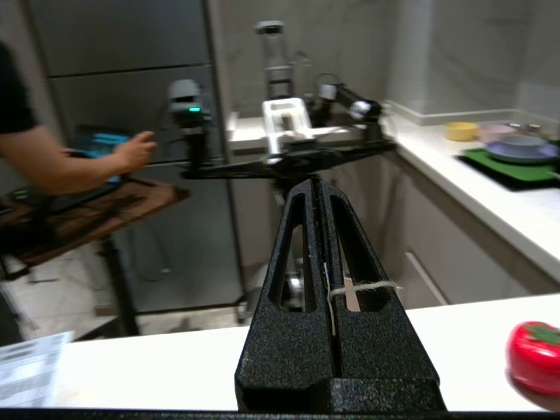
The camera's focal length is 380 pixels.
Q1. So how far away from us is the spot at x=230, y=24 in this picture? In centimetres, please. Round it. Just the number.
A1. 194

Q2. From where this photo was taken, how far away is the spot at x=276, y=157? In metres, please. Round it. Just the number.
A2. 1.29

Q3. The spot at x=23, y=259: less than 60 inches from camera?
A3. Yes.

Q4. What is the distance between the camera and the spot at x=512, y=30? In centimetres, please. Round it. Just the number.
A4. 146

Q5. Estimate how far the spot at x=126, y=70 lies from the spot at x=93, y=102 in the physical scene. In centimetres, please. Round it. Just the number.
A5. 20

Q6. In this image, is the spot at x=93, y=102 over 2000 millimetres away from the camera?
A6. No.

